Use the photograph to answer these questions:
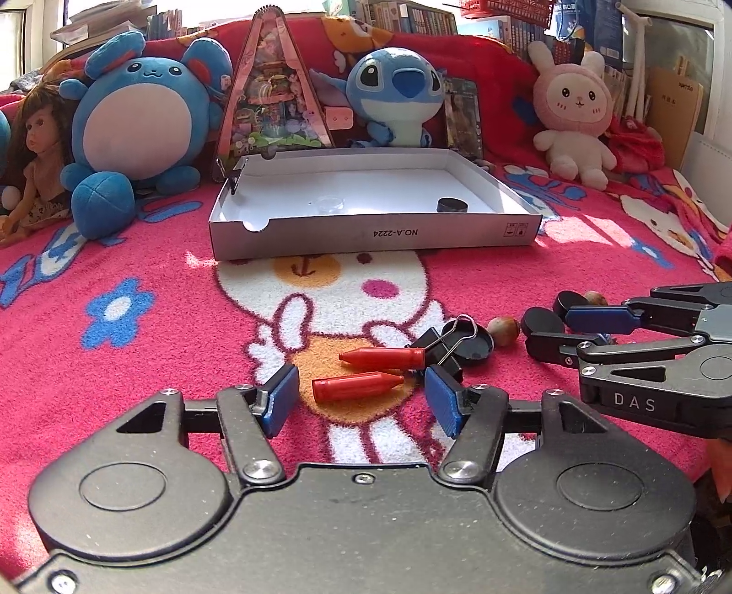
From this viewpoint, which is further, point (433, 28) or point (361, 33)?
point (433, 28)

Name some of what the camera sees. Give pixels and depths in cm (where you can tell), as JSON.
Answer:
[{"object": "doll", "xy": [36, 155]}, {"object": "white box", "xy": [375, 232], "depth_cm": 27.1}, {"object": "triangular display case", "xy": [273, 91], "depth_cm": 39.5}, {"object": "black binder clip", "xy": [439, 347], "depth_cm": 18.7}, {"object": "clear lid", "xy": [330, 202]}, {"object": "black disc", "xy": [452, 204]}]

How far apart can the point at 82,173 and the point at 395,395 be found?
1.453 feet

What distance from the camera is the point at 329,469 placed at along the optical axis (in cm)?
6.1

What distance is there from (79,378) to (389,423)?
19.2cm

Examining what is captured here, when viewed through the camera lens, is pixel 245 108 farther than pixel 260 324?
Yes

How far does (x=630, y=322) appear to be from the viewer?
0.164m

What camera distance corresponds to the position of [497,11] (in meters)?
0.481

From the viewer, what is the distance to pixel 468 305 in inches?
9.31

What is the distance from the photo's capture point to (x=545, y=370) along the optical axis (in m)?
0.189

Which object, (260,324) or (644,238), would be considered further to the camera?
(644,238)

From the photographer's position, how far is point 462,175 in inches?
17.29

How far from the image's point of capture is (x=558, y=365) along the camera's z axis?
0.193m

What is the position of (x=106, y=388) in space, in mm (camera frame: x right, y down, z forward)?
(-152, 60, 153)

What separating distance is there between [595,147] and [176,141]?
70.2 centimetres

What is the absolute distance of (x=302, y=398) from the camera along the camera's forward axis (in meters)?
0.166

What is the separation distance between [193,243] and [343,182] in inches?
8.08

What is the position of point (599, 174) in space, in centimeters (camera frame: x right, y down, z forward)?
(43.1, -20.8, 49.0)
